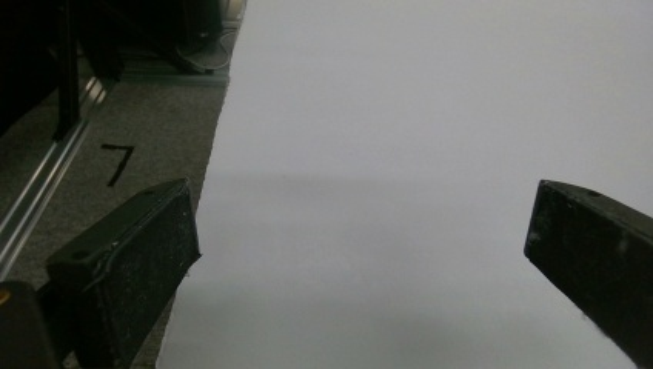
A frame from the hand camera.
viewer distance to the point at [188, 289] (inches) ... 6.0
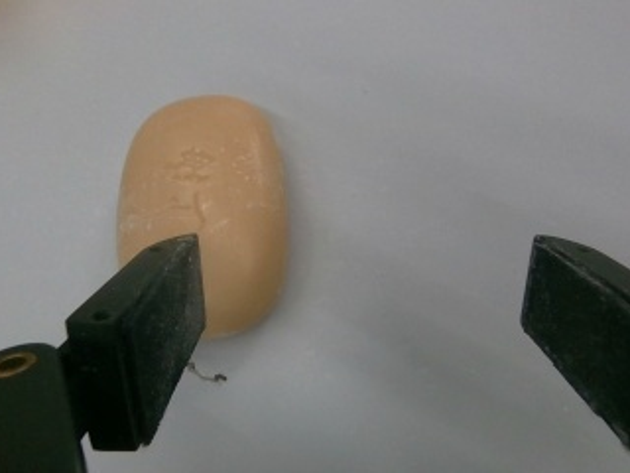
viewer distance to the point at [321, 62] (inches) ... 7.2
